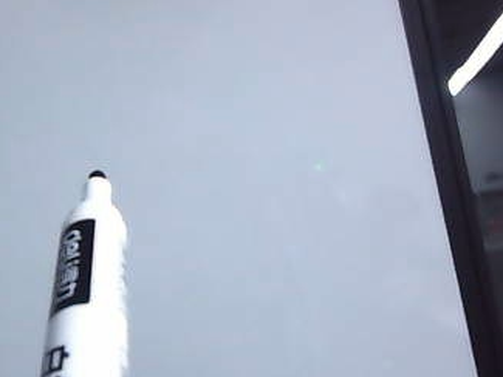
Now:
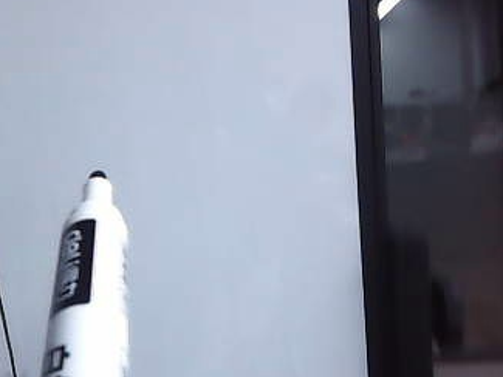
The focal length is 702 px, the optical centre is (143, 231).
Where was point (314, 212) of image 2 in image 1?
out of view
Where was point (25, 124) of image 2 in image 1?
hidden
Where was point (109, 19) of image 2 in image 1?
[182, 208]
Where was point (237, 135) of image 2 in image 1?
[331, 316]
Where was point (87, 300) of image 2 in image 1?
moved
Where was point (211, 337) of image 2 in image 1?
out of view
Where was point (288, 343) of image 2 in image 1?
out of view
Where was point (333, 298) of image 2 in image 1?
out of view
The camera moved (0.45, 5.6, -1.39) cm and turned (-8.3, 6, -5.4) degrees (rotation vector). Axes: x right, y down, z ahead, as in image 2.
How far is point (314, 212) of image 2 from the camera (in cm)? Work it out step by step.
Same point in image 1: out of view, so can't triangulate
Depth by eye ≈ 43.0 cm
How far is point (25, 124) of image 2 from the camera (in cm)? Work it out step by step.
Same point in image 1: hidden, so can't triangulate
Depth by eye ≈ 44.4 cm
